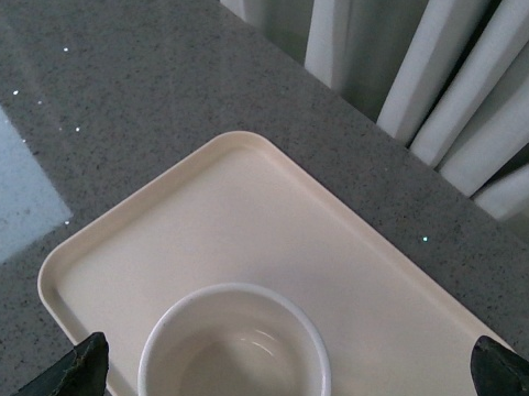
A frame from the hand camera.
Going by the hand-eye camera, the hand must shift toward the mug down.
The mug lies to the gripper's left.
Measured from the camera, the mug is 29.3 cm away.
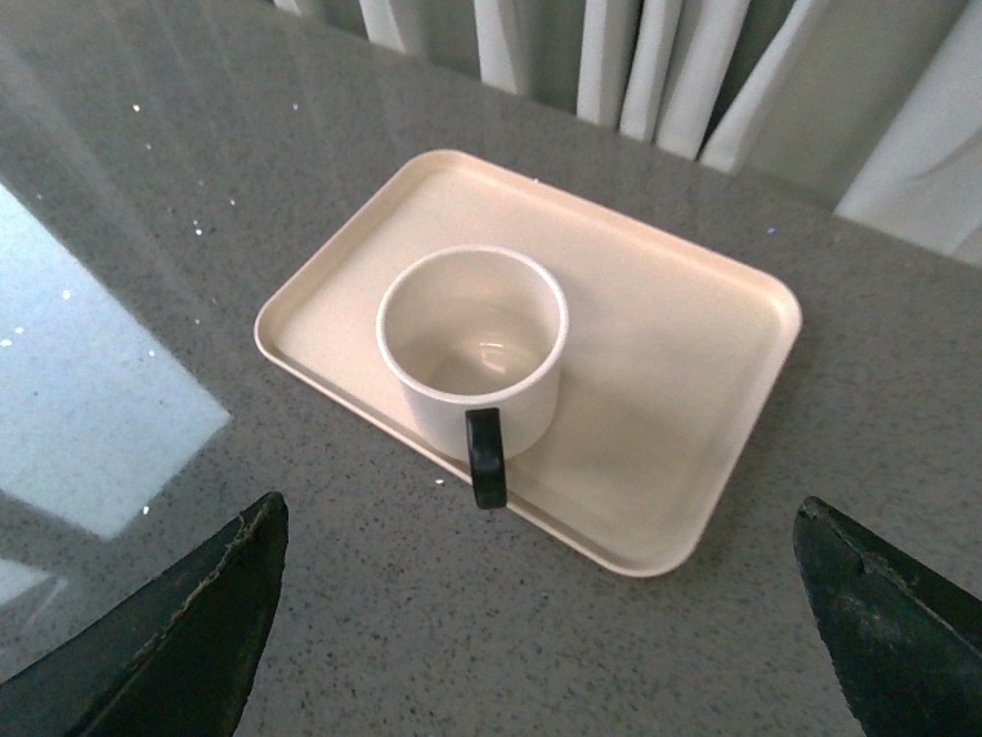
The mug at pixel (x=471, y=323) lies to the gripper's left.
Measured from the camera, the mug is 35.6 cm away.
